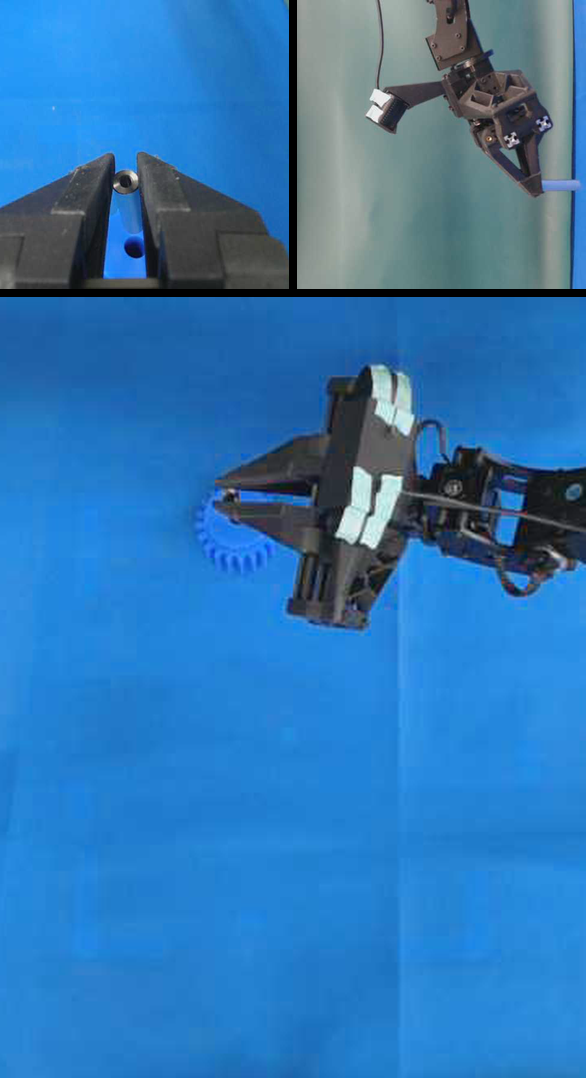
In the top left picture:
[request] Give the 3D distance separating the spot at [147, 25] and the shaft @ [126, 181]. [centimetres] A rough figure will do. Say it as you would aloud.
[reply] twenty-three centimetres
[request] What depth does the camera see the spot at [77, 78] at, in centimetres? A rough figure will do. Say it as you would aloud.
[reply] thirty-two centimetres
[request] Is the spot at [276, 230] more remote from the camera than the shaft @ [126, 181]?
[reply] yep
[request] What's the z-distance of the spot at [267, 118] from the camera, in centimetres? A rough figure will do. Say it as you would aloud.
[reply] thirty-one centimetres
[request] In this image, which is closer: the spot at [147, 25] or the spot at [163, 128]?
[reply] the spot at [163, 128]
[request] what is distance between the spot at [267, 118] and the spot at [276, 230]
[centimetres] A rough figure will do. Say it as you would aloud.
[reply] nine centimetres
